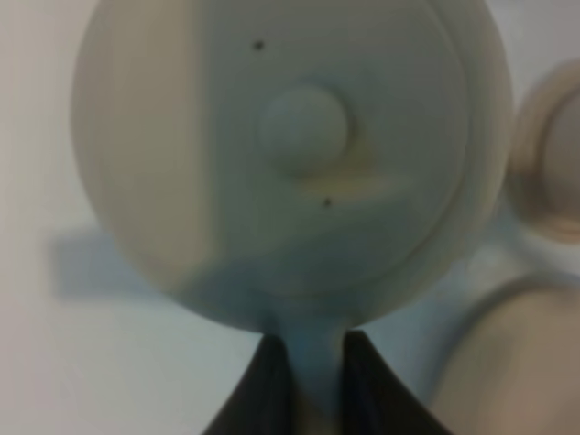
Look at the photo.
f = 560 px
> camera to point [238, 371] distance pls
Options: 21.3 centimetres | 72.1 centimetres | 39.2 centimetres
21.3 centimetres
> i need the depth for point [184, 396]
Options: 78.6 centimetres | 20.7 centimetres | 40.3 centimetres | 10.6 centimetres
20.7 centimetres
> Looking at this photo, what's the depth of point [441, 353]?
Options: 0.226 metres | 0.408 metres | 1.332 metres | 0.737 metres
0.226 metres
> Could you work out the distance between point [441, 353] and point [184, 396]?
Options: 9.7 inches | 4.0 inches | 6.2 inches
4.0 inches
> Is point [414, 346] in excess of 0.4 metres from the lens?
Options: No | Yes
No
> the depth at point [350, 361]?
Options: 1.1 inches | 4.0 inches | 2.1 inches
4.0 inches
